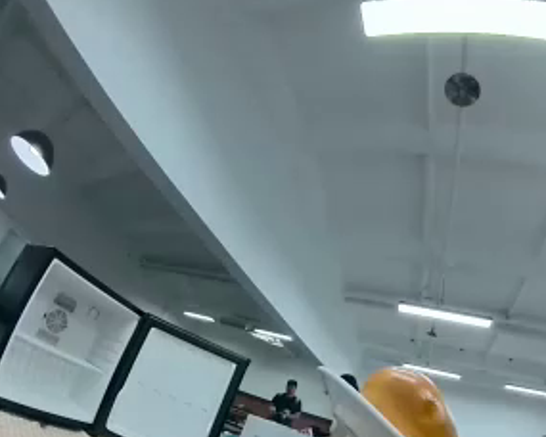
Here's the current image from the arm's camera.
Q1. What's the camera depth reading for the spot at pixel (382, 324)? Roughly is fine.
A1. 5.0 meters, roughly.

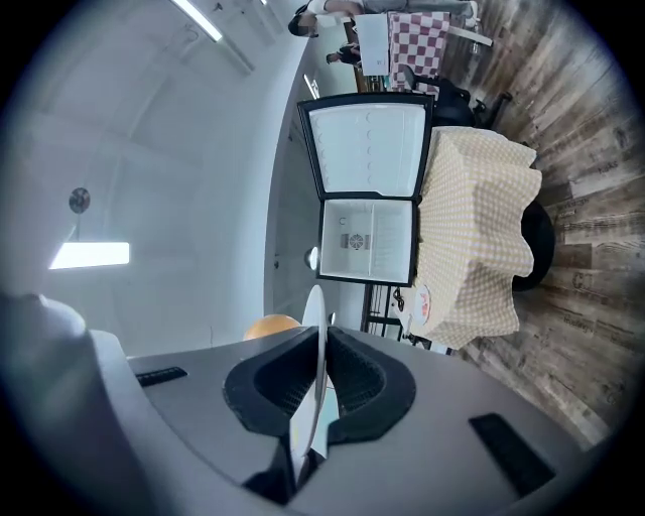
Q2. What's the camera depth reading for the spot at pixel (321, 141)? Roughly is fine.
A2. 0.5 meters, roughly.

